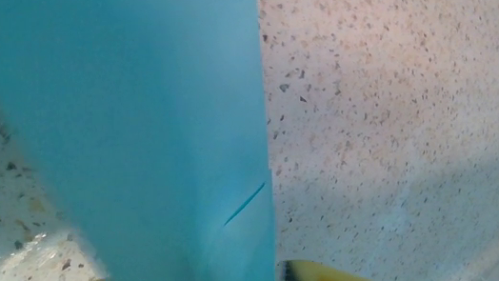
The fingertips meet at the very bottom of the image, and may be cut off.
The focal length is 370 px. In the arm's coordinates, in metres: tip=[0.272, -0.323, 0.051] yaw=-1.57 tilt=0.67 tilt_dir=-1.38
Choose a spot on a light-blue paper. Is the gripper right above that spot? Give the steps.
Light-blue paper: pixel (108, 25)
Spot straight below the gripper: (175, 222)
Error right in the picture ≈ -0.012 m
Error up in the picture ≈ 0.060 m
Picture right, in the arm's axes = (cos(yaw), sin(yaw)) = (cos(-1.57), sin(-1.57)) = (0.001, -1.000)
Picture up, in the arm's axes = (-sin(yaw), cos(yaw)) = (1.000, 0.001)
Move = error right * picture right + error up * picture up = -0.012 * (0.001, -1.000) + 0.060 * (1.000, 0.001) = (0.060, 0.012) m
New position = tip + move = (0.272, -0.323) + (0.060, 0.012) = (0.332, -0.311) m
Distance to move = sqrt(0.060^2 + 0.012^2) = 0.061 m
Lined up (within 0.02 m)? 0.061 >= 0.02, so no
